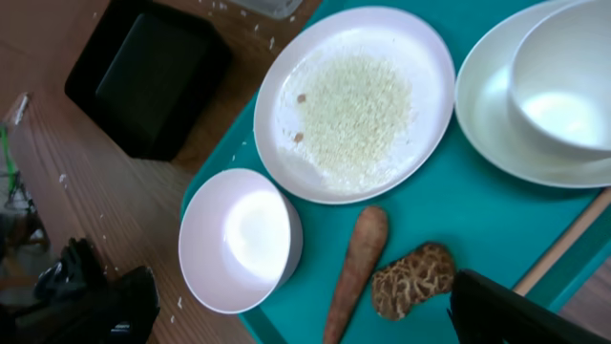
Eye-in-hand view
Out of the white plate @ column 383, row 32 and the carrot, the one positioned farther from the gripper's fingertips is the white plate.
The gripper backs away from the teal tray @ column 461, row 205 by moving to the left.
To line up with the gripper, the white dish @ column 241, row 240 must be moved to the right in this image.
